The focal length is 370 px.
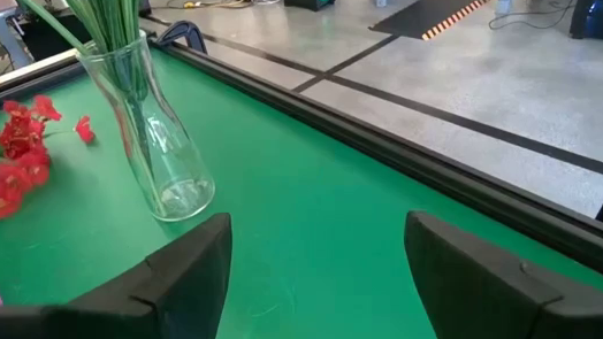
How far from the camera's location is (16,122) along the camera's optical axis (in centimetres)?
36.7

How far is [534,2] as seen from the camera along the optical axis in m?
2.650

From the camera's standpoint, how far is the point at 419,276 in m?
0.098

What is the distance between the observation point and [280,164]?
1.124 ft

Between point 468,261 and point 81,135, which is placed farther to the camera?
point 81,135

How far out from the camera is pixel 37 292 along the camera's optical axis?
10.29 inches

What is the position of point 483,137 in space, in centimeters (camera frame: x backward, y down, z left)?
(-162.8, -13.7, -77.0)

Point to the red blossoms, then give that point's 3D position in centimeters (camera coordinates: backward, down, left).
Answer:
(15, 162), at (-35.0, -0.7, 28.3)

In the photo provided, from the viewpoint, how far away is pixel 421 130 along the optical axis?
1.711 metres

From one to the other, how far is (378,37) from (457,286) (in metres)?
2.687

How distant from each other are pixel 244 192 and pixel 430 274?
242 mm

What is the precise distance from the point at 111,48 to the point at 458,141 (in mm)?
1608

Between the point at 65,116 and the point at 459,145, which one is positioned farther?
the point at 459,145

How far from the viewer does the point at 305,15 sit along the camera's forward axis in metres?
3.072

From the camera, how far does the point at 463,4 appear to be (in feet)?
9.224

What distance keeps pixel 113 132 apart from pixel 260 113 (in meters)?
0.179

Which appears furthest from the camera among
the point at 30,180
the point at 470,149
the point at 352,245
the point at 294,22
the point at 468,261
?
the point at 294,22

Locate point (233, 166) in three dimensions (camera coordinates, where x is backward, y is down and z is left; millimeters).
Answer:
(-350, -3, 65)
